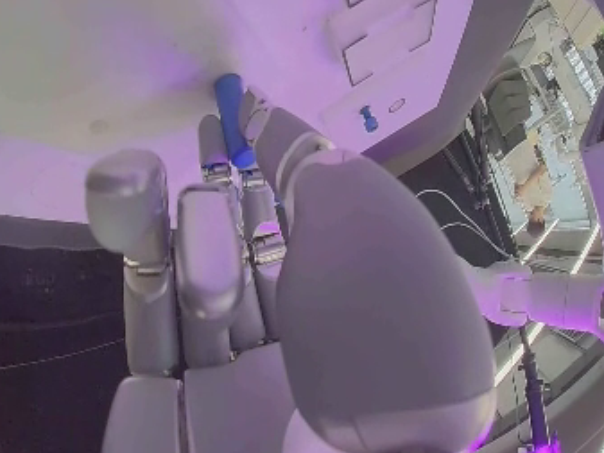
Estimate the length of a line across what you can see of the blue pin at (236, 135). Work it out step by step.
Physical span ≈ 5.0 cm
Opposite edges: (226, 74), (242, 171)
Apparent span = √((242 − 226)² + (171 − 74)²) = 98 px
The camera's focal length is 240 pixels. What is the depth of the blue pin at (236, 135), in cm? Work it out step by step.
Distance from the camera = focal length × physical span / apparent span = 240 × 5.0 / 98 = 12.2 cm
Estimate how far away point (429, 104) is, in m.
0.319
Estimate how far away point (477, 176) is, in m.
0.696
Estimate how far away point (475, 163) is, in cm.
71.1
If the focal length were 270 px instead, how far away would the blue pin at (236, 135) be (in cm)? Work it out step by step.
Distance from the camera = focal length × physical span / apparent span = 270 × 5.0 / 98 = 13.8 cm
